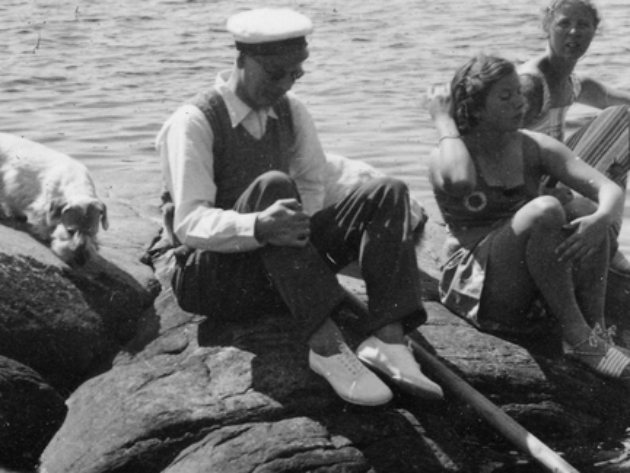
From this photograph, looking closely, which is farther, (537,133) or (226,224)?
(537,133)

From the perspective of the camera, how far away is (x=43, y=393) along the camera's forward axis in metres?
6.62

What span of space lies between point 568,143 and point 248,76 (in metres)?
2.37

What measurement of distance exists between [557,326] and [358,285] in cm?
91

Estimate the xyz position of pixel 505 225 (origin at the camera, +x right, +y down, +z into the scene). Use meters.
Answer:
(0.83, -0.05, 6.96)

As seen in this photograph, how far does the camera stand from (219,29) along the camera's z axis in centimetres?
2050

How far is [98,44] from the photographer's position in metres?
19.2

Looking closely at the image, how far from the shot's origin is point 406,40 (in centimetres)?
1929

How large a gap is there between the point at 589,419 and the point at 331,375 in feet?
4.49

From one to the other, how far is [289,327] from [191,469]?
80 centimetres

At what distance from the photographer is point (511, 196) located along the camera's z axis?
712cm

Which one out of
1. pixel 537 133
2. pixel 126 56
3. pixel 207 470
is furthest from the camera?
pixel 126 56

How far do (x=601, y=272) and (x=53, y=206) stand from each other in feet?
8.16

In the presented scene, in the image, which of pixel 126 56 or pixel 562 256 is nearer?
pixel 562 256

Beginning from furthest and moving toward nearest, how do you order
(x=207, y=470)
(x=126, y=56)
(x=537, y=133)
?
(x=126, y=56), (x=537, y=133), (x=207, y=470)

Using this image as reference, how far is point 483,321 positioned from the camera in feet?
23.2

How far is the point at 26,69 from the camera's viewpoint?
17.4 m

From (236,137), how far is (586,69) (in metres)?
11.7

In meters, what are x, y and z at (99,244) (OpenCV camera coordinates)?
(-1.05, 0.04, 7.60)

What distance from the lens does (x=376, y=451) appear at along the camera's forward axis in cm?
614

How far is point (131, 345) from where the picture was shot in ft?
22.5

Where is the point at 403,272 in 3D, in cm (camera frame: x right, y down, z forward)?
(34, 14, 618)
